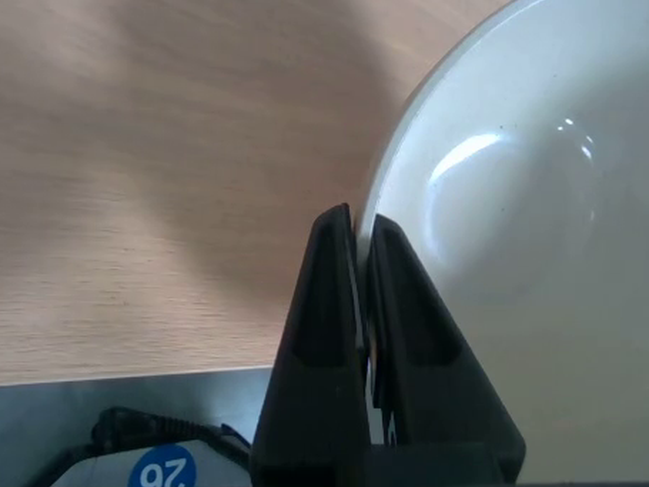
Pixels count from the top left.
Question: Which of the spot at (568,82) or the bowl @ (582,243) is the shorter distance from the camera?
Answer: The spot at (568,82)

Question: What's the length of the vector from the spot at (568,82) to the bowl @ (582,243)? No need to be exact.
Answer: Around 6 cm

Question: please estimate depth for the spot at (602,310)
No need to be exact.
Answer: Around 17 cm

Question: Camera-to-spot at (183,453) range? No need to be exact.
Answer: Around 67 cm

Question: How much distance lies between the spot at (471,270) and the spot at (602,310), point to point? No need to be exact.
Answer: Around 5 cm

